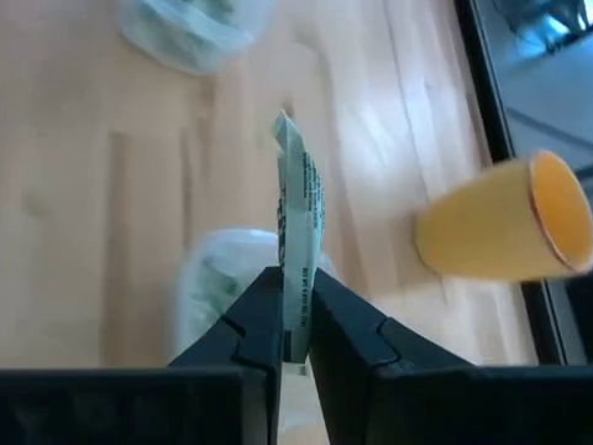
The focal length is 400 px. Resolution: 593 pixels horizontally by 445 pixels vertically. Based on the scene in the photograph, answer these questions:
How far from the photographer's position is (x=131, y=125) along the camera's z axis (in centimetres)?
22.6

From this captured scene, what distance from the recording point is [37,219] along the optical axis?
18.5 centimetres

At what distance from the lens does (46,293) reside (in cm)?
18.0

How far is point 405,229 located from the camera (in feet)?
1.134

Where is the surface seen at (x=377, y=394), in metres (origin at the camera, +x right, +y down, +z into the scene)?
(0.012, 0.026, 0.063)

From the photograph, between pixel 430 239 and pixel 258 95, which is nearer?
pixel 258 95

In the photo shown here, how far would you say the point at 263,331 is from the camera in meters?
0.069

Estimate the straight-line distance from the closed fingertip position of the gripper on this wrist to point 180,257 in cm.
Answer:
13.2

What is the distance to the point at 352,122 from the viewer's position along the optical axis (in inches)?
13.46

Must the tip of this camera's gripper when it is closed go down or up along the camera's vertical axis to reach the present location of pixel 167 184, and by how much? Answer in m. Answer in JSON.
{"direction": "up", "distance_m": 0.040}

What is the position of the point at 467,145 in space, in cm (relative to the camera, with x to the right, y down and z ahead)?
(18.1, -8.2, 44.3)

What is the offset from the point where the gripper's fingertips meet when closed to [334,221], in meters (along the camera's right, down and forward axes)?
(0.025, -0.018, 0.191)

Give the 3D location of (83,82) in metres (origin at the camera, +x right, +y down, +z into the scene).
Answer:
(-0.119, -0.079, 0.216)

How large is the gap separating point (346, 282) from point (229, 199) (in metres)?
0.104

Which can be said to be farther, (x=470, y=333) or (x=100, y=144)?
(x=470, y=333)

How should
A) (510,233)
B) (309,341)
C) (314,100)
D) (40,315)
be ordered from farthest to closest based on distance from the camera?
(314,100), (510,233), (40,315), (309,341)

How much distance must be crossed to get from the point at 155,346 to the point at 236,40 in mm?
171

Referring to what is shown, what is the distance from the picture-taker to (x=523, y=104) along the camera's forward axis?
275.4cm

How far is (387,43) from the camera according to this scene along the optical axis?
1.330 ft

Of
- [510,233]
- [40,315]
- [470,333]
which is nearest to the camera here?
[40,315]

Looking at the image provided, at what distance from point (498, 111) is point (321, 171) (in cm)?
27.7

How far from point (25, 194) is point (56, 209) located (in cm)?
1.5

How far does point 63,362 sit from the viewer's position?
0.581 ft

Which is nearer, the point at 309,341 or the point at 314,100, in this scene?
the point at 309,341

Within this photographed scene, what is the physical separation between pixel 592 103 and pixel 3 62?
4302mm

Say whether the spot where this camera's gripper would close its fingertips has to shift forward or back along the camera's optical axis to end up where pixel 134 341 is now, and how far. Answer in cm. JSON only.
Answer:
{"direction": "forward", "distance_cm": 8.8}

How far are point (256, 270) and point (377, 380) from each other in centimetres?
13.6
